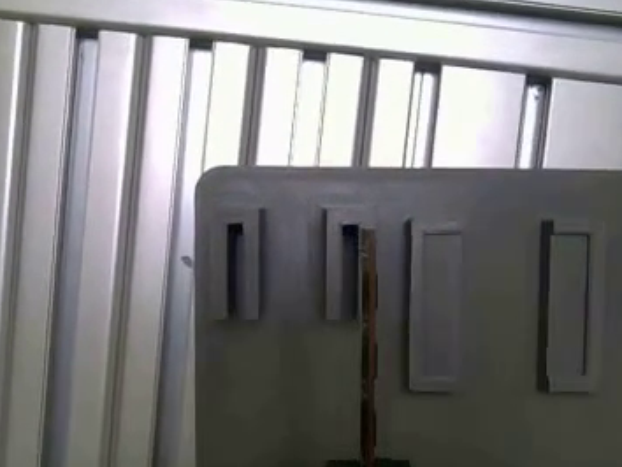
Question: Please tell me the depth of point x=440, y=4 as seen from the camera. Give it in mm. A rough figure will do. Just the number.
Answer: 249

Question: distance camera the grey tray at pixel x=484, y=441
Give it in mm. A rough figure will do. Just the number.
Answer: 239

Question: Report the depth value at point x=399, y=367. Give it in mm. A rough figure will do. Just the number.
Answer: 236

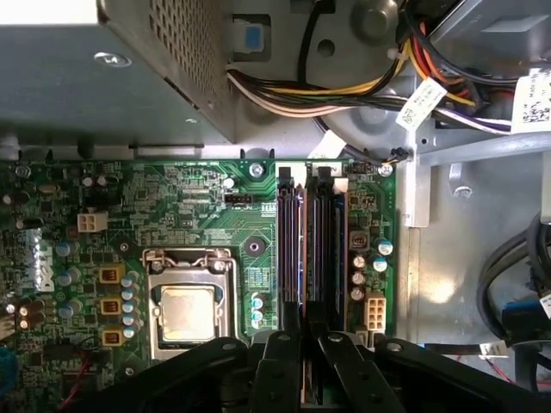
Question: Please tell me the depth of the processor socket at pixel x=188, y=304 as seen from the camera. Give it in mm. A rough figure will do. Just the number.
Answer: 193

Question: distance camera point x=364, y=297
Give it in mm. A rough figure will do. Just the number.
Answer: 188

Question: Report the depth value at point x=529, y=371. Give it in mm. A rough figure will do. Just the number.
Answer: 174

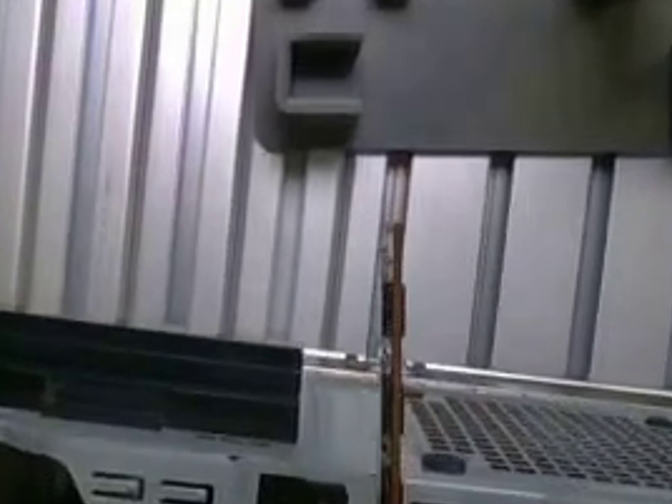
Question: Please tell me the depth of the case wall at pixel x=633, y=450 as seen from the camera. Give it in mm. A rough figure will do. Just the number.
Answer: 273

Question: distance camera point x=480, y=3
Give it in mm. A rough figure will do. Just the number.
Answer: 374

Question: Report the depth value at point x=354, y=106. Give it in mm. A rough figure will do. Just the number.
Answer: 338

